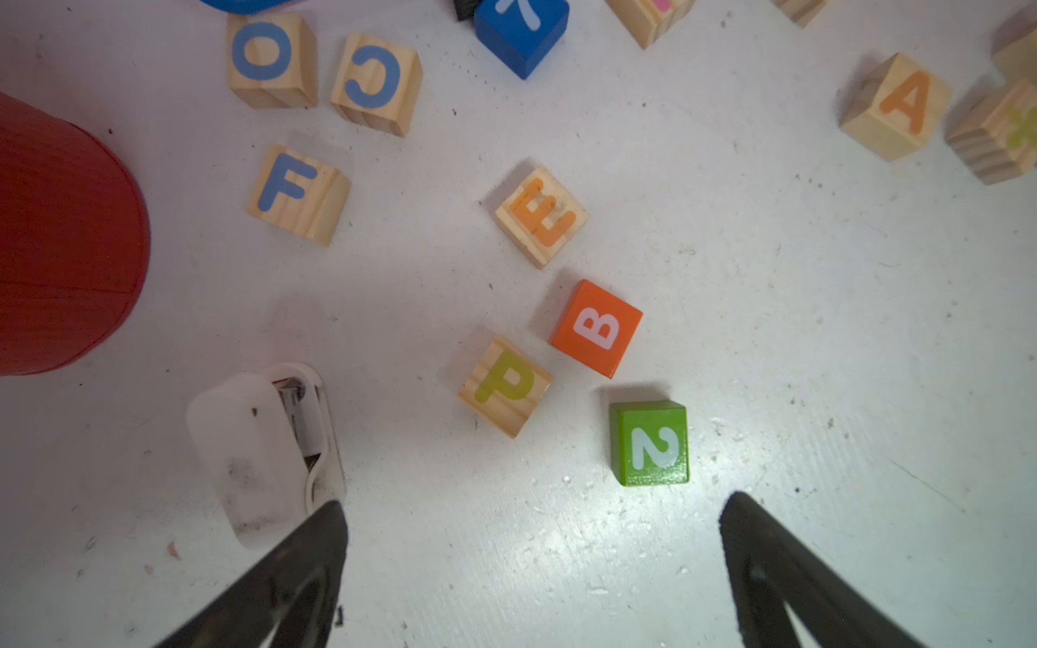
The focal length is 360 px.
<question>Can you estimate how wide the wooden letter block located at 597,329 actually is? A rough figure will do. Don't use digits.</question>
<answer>three centimetres</answer>
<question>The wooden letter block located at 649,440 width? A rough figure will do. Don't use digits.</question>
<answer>three centimetres</answer>
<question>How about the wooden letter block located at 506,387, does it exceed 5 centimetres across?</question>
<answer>no</answer>
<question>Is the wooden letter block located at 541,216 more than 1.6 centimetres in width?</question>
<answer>yes</answer>
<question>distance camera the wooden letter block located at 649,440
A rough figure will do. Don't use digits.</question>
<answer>fifteen centimetres</answer>
